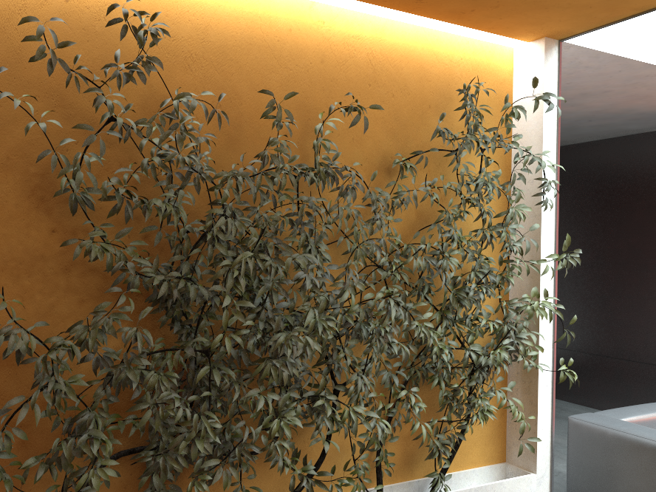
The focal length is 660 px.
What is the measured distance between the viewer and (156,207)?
8.92 feet

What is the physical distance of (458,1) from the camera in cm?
339

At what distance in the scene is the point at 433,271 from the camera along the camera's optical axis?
3540mm

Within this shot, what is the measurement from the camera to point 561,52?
13.0 feet

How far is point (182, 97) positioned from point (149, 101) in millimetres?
242

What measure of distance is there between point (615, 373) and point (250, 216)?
18.2 ft

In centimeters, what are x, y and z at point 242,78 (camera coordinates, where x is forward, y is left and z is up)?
(322, 42, 82)

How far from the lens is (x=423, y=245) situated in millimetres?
3276

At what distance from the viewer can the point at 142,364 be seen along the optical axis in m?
2.52

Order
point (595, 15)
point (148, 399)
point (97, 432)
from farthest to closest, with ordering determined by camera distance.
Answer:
point (595, 15) > point (148, 399) > point (97, 432)

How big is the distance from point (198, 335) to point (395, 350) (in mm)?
912

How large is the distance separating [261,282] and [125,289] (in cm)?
61

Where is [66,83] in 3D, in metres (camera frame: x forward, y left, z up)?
(2.57, 1.02, 0.63)

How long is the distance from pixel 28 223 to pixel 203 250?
2.53 ft

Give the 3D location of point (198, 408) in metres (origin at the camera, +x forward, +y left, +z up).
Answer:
(3.11, 0.62, -0.78)

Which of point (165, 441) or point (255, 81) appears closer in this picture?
point (165, 441)

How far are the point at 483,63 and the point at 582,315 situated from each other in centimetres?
440

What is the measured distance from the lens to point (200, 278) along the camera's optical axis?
2861mm

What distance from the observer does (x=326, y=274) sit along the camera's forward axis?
3.26m

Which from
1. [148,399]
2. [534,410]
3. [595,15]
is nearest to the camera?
[148,399]

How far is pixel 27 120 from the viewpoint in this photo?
275 centimetres

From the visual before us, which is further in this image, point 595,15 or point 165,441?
point 595,15

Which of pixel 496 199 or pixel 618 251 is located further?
pixel 618 251
